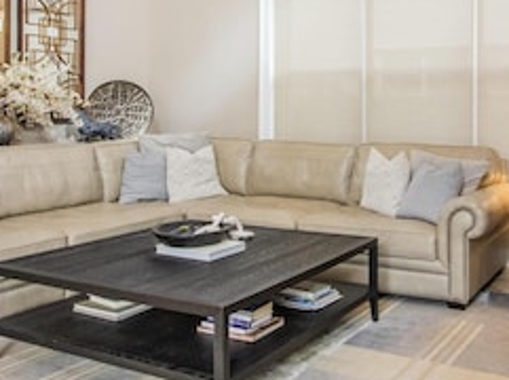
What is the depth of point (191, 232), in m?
2.84
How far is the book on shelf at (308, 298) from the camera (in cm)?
286.9
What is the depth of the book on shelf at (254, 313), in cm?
257.2
